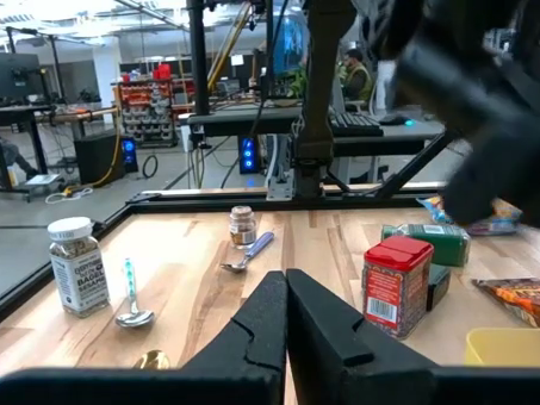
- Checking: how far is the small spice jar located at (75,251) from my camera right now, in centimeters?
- 42.7 cm
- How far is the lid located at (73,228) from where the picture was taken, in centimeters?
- 42.2 cm
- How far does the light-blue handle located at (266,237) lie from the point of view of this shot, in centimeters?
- 61.7 cm
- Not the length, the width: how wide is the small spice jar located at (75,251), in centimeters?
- 5.4 cm
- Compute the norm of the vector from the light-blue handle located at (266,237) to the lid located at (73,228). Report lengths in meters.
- 0.295 m
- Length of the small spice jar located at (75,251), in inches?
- 4.5 in
